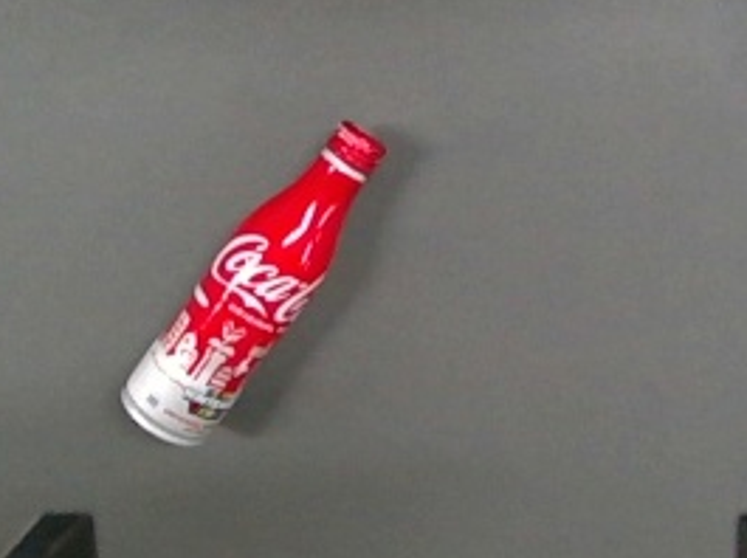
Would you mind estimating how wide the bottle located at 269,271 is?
50 millimetres

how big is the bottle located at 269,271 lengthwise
191 millimetres

